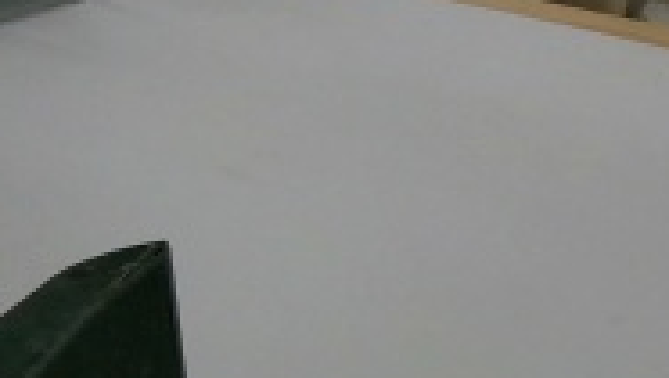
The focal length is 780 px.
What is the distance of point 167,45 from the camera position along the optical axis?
41.3cm

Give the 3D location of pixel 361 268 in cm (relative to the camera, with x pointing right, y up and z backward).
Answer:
(0.9, -2.5, -24.5)

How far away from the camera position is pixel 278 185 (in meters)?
0.291

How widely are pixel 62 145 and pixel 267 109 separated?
0.081 meters

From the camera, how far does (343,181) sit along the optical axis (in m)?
0.290

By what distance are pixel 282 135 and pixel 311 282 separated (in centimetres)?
9.8

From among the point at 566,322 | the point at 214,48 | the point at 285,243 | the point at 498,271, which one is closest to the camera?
the point at 566,322

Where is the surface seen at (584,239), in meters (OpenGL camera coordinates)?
(0.083, -0.017, -0.250)

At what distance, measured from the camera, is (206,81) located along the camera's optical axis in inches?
14.71

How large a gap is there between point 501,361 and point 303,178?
0.384 feet

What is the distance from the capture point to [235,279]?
245 mm

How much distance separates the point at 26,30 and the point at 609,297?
340 millimetres

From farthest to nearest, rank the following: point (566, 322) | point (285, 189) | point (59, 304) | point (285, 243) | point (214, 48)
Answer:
1. point (214, 48)
2. point (285, 189)
3. point (285, 243)
4. point (566, 322)
5. point (59, 304)

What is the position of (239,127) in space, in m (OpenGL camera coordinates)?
(-0.037, 0.025, -0.332)

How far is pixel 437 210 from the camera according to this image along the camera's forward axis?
27.1cm

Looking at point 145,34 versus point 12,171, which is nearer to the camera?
point 12,171

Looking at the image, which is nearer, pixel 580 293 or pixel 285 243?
pixel 580 293

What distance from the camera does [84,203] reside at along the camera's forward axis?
287 millimetres

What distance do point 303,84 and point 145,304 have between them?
28.9 centimetres

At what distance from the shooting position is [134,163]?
31.0 cm

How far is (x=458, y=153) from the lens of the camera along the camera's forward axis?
30.5cm

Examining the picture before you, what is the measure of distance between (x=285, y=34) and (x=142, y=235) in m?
0.185
